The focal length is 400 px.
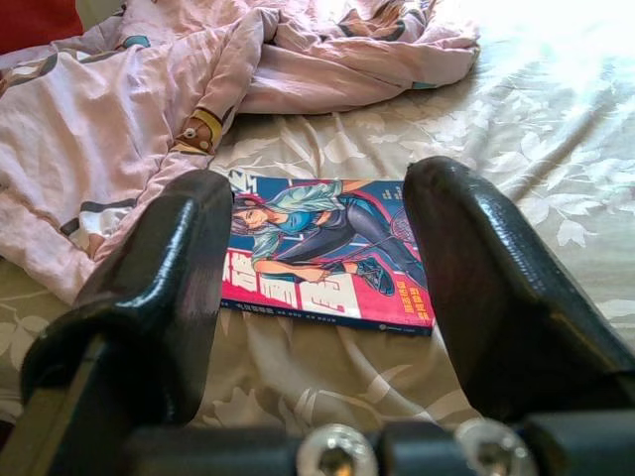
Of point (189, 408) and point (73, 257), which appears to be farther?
point (73, 257)

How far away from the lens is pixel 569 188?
0.368 m

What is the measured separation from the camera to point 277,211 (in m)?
0.373

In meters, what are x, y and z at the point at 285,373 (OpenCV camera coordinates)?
(-0.020, 0.102, 0.294)

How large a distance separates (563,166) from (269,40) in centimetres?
37.2

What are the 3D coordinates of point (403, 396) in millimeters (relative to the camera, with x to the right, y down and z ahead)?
(64, 112, 276)

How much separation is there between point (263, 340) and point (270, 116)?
301 millimetres

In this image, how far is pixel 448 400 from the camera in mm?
272

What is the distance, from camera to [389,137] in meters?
0.449

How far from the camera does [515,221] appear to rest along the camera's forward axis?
0.064 m

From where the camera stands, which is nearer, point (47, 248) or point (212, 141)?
point (47, 248)

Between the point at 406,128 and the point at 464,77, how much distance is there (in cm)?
13.9

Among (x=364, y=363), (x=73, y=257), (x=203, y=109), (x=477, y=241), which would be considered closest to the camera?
(x=477, y=241)

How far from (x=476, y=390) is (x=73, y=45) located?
82.8 centimetres

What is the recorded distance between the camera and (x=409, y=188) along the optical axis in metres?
0.094

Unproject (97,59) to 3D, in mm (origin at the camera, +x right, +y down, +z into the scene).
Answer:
(-257, -213, 475)

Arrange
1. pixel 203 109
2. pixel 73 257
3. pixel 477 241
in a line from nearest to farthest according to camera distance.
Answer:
pixel 477 241
pixel 73 257
pixel 203 109

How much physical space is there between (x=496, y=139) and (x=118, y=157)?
0.404m

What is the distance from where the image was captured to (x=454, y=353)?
79 mm

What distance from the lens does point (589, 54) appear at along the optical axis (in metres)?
0.527

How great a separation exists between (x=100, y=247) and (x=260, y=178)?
6.34 inches

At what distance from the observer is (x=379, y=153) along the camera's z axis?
0.432m

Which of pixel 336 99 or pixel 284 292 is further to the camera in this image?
pixel 336 99
